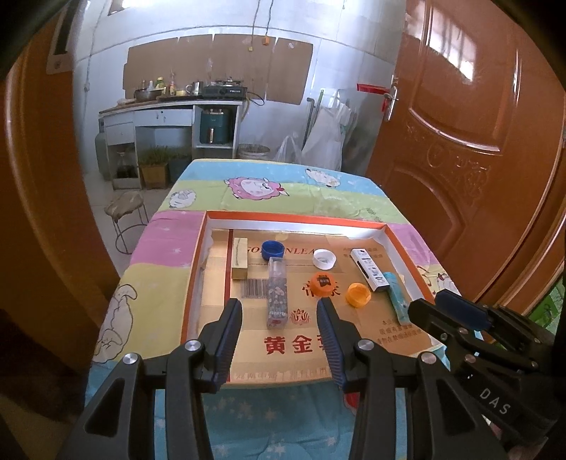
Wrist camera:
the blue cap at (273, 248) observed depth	29 centimetres
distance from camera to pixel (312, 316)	23 centimetres
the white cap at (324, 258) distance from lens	29 centimetres
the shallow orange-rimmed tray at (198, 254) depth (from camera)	25 centimetres
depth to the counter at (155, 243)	27 centimetres
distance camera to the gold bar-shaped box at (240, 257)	25 centimetres
